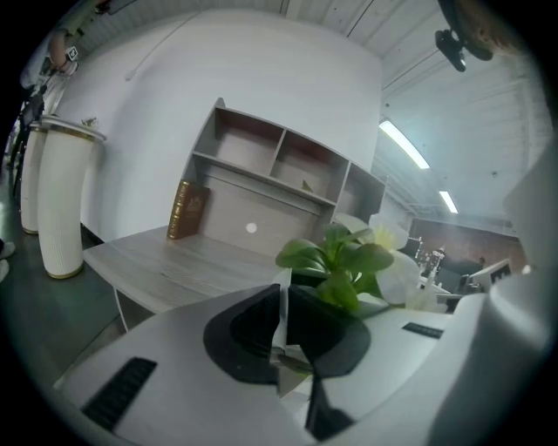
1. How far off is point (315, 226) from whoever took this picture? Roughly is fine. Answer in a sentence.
Its depth is about 647 millimeters.
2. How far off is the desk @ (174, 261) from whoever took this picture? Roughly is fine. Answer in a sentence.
Its depth is about 307 millimeters.
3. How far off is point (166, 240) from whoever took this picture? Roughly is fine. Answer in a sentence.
Its depth is about 381 millimeters.
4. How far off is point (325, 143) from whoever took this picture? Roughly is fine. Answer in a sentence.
Its depth is about 617 millimeters.
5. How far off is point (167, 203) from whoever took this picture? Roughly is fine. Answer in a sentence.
Its depth is about 524 millimeters.
